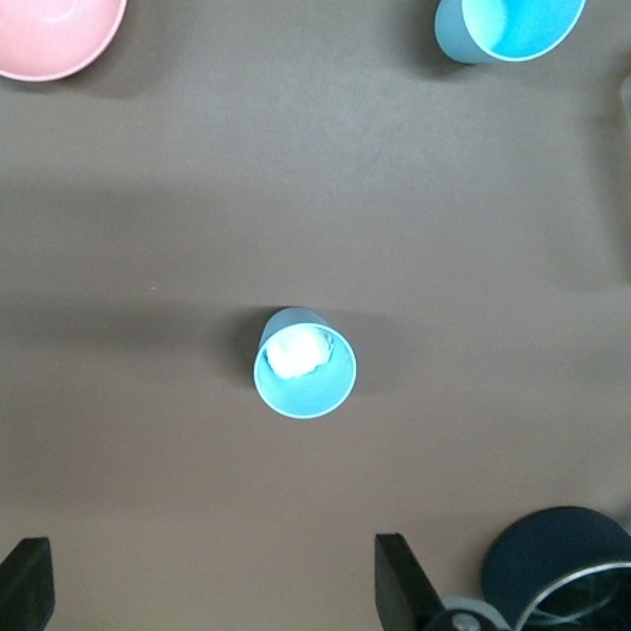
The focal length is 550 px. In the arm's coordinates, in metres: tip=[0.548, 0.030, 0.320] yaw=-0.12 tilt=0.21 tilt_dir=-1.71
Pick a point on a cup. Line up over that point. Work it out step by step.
Cup: at (492, 24)
Spot straight below the gripper: (235, 292)
Error right in the picture ≈ 0.195 m
Error up in the picture ≈ 0.202 m
Picture right, in the arm's axes = (cos(yaw), sin(yaw)) = (cos(-0.12), sin(-0.12)) = (0.993, -0.120)
Picture up, in the arm's axes = (-sin(yaw), cos(yaw)) = (0.120, 0.993)
Move = error right × picture right + error up × picture up = 0.195 × (0.993, -0.120) + 0.202 × (0.120, 0.993) = (0.218, 0.177) m
Goal = tip + move = (0.548, 0.030) + (0.218, 0.177) = (0.766, 0.207) m
Length of the move = √(0.218² + 0.177²) = 0.281 m
Already lined up (within 0.02 m)? 0.281 ≥ 0.02, so no
